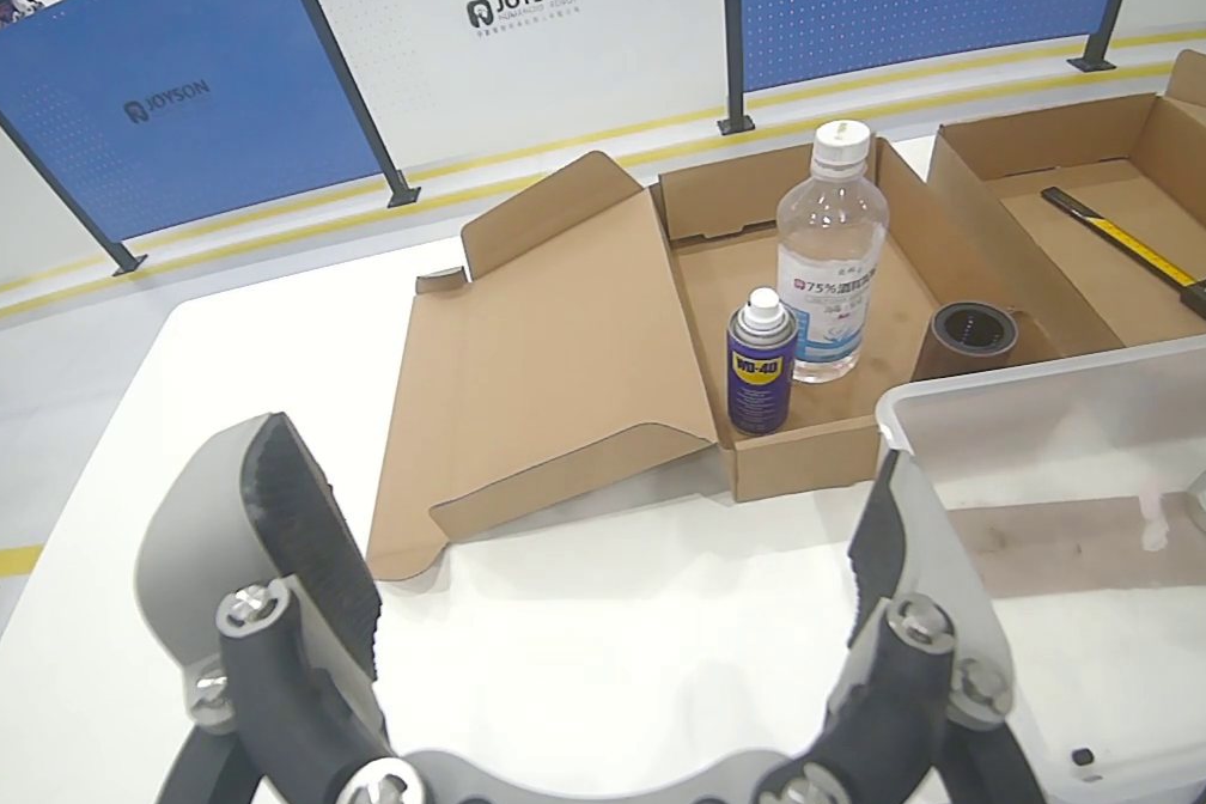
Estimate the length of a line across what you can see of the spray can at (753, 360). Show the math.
True span ≈ 4.1 cm
Endpoints: (728, 360), (793, 360)
Apparent span = 793 − 728 = 65 px
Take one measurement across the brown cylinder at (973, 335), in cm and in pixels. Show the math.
True span ≈ 5.5 cm
Endpoints: (923, 343), (1016, 330)
Apparent span = √((1016 − 923)² + (343 − 330)²) = 94 px
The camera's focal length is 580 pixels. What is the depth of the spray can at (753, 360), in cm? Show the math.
Depth = focal length × true span / apparent span = 580 × 4.1 / 65 = 36.6 cm
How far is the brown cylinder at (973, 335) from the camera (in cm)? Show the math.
Depth = focal length × true span / apparent span = 580 × 5.5 / 94 = 33.9 cm
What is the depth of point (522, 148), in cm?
248.8
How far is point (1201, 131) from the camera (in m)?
0.447
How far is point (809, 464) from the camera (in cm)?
36.6
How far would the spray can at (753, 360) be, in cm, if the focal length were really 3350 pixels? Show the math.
Depth = focal length × true span / apparent span = 3350 × 4.1 / 65 = 211.3 cm
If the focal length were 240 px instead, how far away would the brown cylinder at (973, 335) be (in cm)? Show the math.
Depth = focal length × true span / apparent span = 240 × 5.5 / 94 = 14.0 cm
